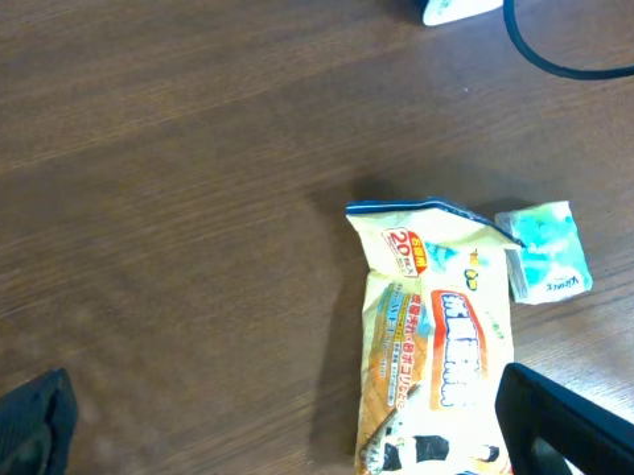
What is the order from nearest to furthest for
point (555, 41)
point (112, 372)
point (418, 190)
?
point (112, 372), point (418, 190), point (555, 41)

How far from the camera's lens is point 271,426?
332 millimetres

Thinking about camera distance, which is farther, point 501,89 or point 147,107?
point 501,89

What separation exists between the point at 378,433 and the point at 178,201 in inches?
9.11

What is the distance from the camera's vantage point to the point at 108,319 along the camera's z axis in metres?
0.325

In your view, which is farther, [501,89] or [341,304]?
[501,89]

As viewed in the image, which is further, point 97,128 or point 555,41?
point 555,41

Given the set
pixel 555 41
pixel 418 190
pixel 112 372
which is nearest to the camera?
pixel 112 372

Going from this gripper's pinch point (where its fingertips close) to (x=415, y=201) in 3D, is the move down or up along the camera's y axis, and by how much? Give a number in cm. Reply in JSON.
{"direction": "up", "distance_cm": 6.2}

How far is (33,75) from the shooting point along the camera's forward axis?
1.102 ft

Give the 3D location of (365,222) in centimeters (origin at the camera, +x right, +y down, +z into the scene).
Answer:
(3.6, -1.1, 33.0)

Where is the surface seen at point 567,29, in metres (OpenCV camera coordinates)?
(0.229, -0.191, 0.405)

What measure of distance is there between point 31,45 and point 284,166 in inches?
9.18

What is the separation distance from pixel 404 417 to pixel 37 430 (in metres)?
0.260

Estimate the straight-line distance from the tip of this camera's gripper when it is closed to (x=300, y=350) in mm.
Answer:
253

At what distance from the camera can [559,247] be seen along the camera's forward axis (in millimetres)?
344

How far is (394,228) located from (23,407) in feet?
0.910

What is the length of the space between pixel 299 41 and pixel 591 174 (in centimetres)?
28.2

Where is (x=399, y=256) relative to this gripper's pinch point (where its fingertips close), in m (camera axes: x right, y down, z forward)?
(0.069, -0.019, 0.234)

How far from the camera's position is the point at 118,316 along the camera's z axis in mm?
326

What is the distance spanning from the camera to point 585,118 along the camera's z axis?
39.7cm

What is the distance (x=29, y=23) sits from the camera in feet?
1.114

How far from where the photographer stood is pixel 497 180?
380mm

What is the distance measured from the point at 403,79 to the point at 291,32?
106 mm

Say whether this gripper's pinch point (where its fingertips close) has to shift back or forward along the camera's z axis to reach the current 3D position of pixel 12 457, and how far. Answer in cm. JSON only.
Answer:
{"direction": "back", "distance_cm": 2.0}

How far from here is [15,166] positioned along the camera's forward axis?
327 millimetres

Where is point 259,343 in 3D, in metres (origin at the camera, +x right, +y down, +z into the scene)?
(-0.046, 0.084, 0.338)
